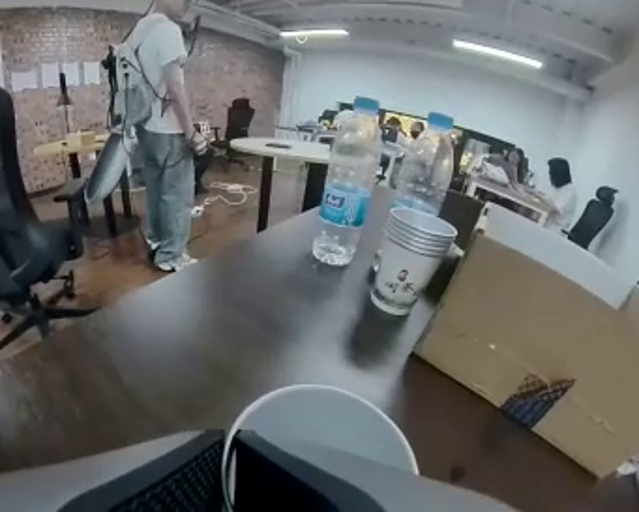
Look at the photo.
(1) Pick the farther one: the spot at <312, 252> or the stacked cups at <405, 263>.
Solution: the spot at <312, 252>
(2) The spot at <171, 143> — depth?
Solution: 129.0cm
(3) How far off is the spot at <237, 111> from whoever took this picture?
Solution: 422.7cm
(4) distance from the stacked cups at <405, 263> to the spot at <343, 145>?
Solution: 16.2cm
(5) How far off is the bottles at <349, 195> from whoever took this picture?
Solution: 36.9cm
(6) Estimate the true distance between the bottles at <349, 195> and the spot at <171, 143>.
Solution: 131.0cm
